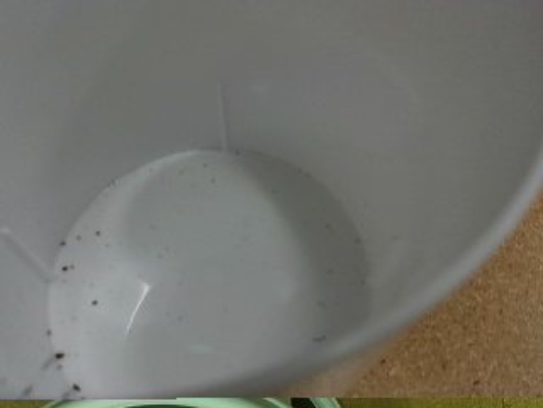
Operator: how far is pixel column 414, row 349 from pixel column 518, row 311 in real life
Use inches.
Robot: about 2 in
Operator: Next, the distance between pixel column 443, row 364 and pixel column 506, row 334. Use inches.
Robot: about 1 in
Operator: depth of pixel column 506, row 334
Use inches.
Robot: about 8 in
Operator: What's the depth of pixel column 426, row 340 in this frame? Use inches.
Robot: about 8 in
